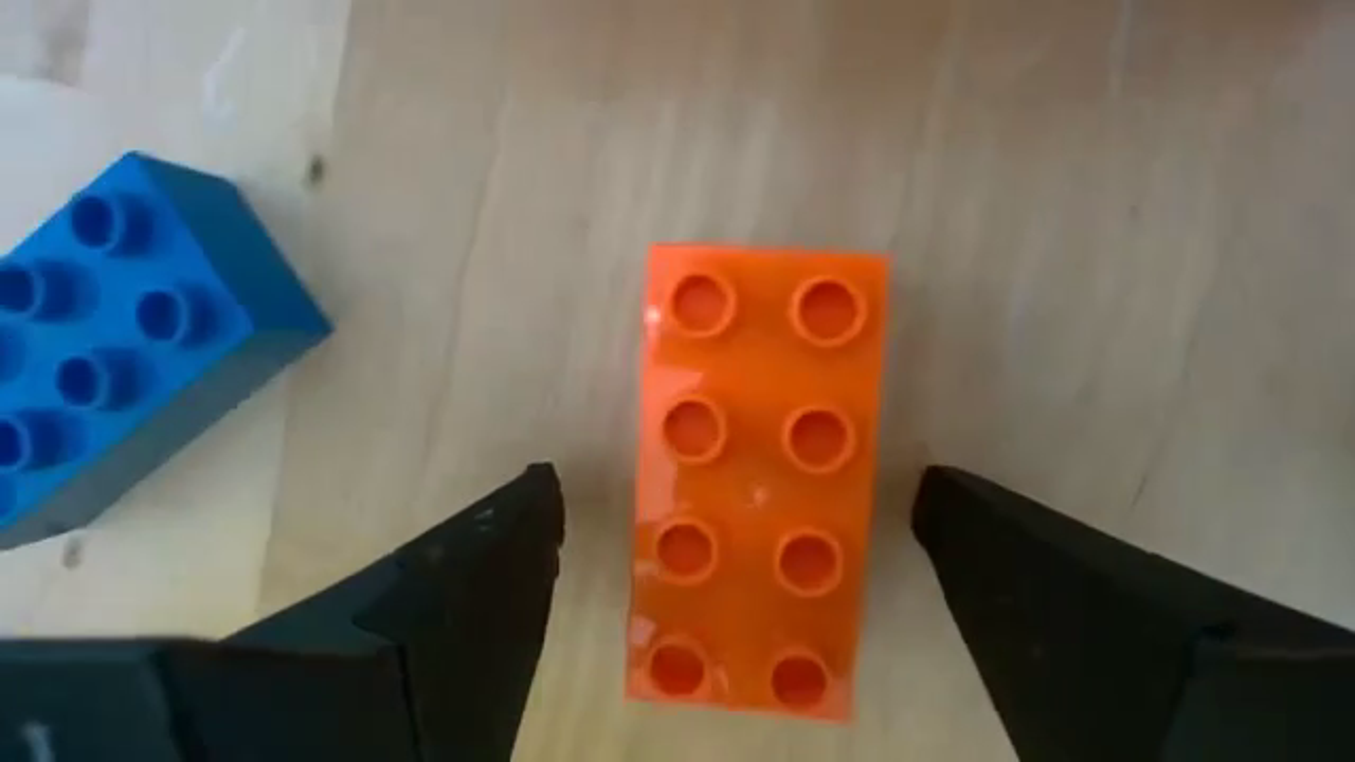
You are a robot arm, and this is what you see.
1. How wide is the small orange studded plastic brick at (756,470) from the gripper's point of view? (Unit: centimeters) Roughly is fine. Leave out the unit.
3
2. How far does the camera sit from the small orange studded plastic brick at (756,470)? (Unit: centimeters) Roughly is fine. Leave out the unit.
8
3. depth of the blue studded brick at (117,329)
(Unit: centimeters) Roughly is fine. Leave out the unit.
9
